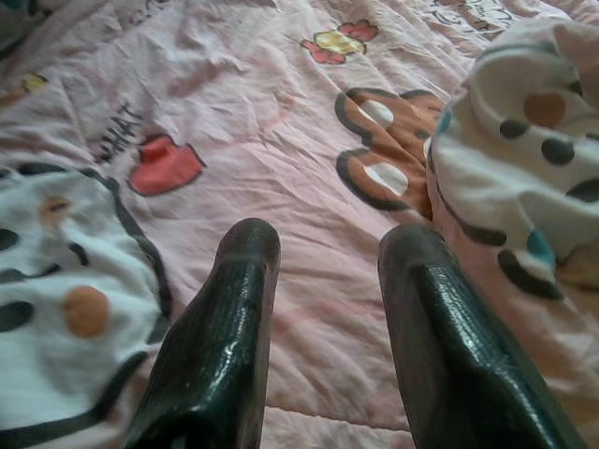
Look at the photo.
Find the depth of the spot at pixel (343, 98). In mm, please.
about 347 mm
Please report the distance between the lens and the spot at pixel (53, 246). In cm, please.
about 21.1 cm
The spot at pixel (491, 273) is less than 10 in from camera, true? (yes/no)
yes
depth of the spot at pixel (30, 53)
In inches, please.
about 13.5 in
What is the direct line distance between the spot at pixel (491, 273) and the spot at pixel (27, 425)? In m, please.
about 0.229 m
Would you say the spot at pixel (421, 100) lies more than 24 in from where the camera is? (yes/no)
no
